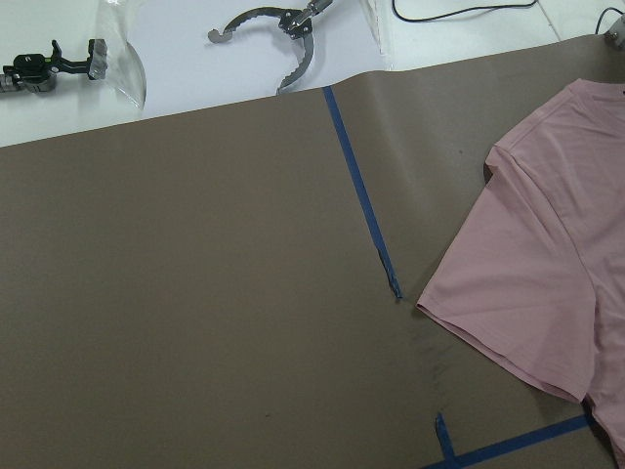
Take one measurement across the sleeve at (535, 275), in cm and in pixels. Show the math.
Real size ≈ 14.9 cm
Opposite edges: (456, 237), (594, 304)
Size in pixels = √((594 - 456)² + (304 - 237)²) = 153 px
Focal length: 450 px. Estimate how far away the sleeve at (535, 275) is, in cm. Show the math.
Depth = focal length × real size / size in pixels = 450 × 14.9 / 153 = 43.8 cm
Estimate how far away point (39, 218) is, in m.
0.445
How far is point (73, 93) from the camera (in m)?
0.607
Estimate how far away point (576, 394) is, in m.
0.401
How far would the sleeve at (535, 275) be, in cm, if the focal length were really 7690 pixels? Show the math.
Depth = focal length × real size / size in pixels = 7690 × 14.9 / 153 = 748.9 cm
